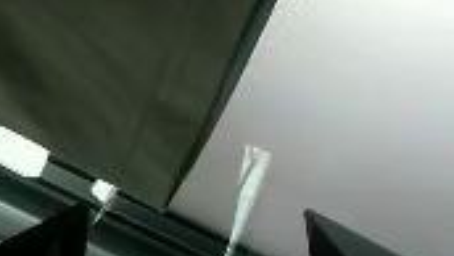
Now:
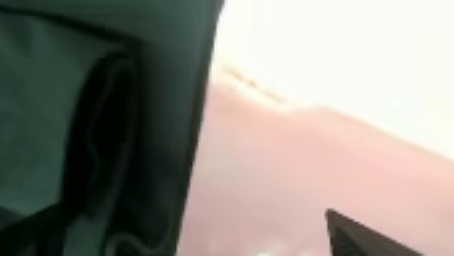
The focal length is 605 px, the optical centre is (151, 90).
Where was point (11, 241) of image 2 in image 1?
on the gripper
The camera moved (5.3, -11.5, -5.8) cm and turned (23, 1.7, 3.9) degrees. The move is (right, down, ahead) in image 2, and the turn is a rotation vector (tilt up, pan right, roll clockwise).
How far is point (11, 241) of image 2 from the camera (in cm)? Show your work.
Same point in image 1: it moves with the camera, so can't triangulate
Depth ≈ 13.4 cm
